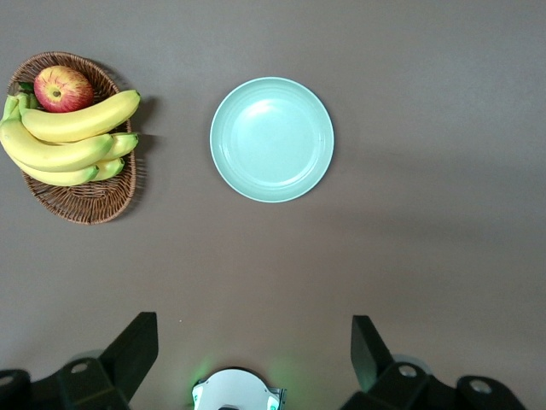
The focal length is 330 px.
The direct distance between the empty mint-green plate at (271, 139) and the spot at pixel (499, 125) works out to 36.5 cm.
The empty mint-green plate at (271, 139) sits 54.7 cm from the camera.
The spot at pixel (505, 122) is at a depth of 52.1 cm.
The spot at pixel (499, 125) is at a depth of 52.3 cm.
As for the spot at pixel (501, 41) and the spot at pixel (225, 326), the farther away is the spot at pixel (225, 326).
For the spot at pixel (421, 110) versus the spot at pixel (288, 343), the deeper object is the spot at pixel (288, 343).
